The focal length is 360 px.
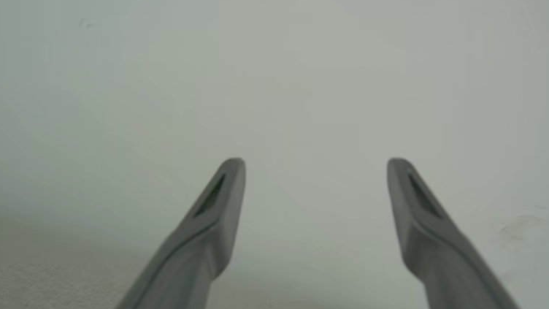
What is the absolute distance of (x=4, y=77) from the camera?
1.917 ft

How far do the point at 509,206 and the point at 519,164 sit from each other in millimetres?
71

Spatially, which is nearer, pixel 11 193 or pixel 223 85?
pixel 223 85

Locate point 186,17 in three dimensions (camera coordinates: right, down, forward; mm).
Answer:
(-126, -199, 527)

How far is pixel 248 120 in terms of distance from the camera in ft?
1.82

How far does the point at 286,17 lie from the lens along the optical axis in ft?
1.67

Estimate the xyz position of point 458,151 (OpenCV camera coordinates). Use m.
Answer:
(0.286, -0.005, 0.531)

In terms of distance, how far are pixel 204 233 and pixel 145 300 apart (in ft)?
0.06

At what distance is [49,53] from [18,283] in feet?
1.16

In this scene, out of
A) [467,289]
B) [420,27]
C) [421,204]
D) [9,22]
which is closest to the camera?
[467,289]

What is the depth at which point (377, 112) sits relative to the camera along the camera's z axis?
0.53 metres

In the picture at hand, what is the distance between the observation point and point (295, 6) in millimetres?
504

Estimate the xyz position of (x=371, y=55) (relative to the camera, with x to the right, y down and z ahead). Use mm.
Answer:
(142, -145, 509)

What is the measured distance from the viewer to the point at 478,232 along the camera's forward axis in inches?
22.10

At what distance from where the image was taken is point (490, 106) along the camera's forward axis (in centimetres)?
50.8

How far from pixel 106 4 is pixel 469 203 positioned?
0.63 metres

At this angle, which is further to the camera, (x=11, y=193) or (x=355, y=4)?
(x=11, y=193)

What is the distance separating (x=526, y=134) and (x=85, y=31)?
68.5cm

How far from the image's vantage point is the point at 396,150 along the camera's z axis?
0.54m

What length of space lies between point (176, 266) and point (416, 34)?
51.3 centimetres

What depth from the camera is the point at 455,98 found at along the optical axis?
20.10 inches

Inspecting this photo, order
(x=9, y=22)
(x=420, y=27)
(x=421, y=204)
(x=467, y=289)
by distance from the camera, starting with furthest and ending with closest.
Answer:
(x=9, y=22) → (x=420, y=27) → (x=421, y=204) → (x=467, y=289)

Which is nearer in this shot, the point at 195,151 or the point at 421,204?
the point at 421,204
